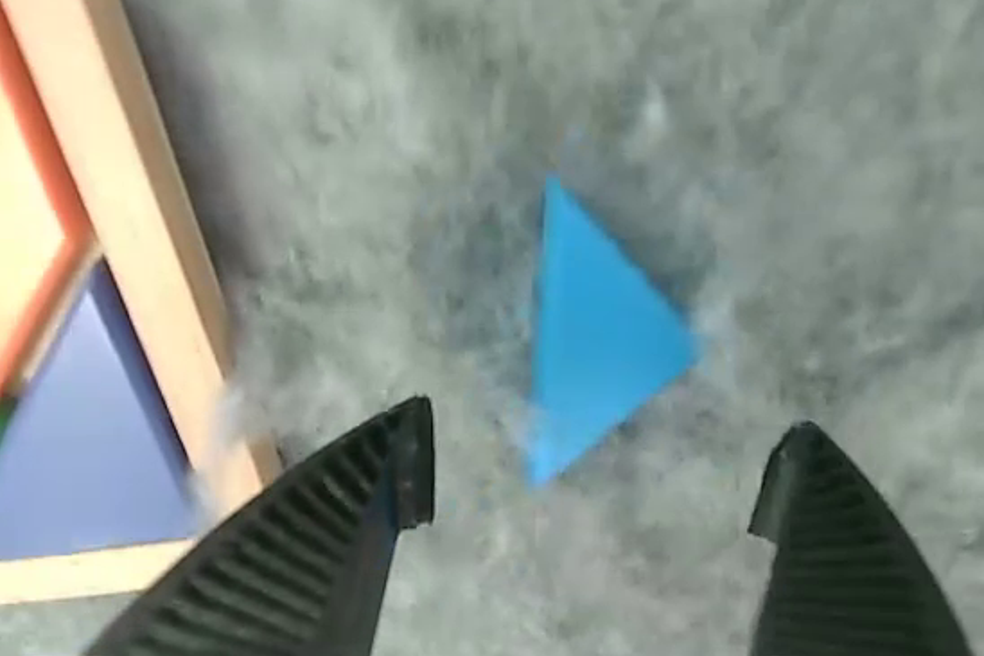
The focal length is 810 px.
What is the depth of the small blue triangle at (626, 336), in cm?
12.2
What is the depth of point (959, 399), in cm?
12.4
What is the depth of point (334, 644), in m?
0.085
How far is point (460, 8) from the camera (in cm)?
10.0
